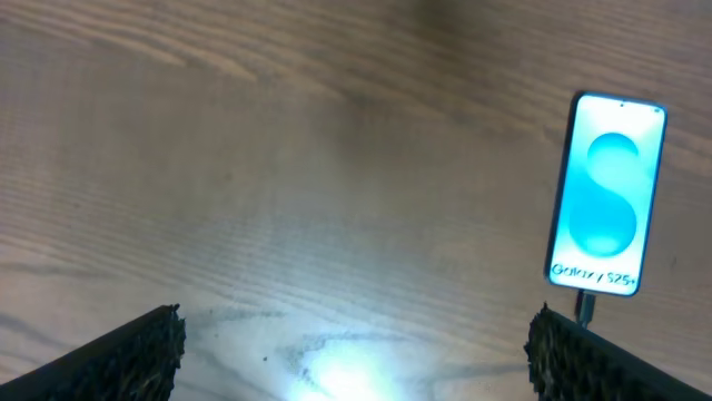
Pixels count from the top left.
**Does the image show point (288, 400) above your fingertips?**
No.

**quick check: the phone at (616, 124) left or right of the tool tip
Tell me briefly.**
With the gripper as reference, the phone at (616, 124) sits to the right.

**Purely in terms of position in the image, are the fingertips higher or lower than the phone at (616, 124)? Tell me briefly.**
In the image, the fingertips appear lower than the phone at (616, 124).

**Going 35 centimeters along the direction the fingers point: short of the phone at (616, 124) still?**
no

